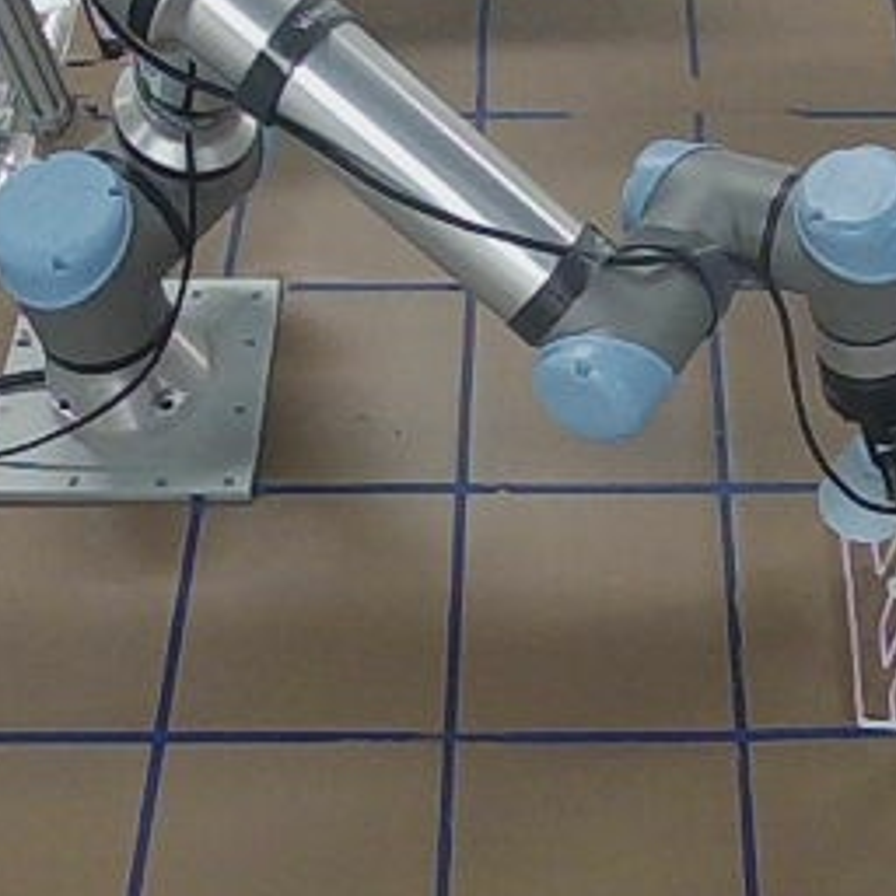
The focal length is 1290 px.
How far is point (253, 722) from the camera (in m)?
1.067
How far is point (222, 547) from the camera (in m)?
1.151
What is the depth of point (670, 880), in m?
1.001
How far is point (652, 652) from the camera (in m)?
1.093
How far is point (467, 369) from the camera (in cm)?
124.6
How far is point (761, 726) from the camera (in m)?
1.062
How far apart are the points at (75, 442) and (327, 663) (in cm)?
32.8
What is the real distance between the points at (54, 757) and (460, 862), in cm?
34.7
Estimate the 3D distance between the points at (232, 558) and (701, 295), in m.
0.556
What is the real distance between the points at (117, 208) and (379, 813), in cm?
52.5
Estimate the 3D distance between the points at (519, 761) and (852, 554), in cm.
34.4
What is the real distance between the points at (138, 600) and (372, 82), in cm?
57.7
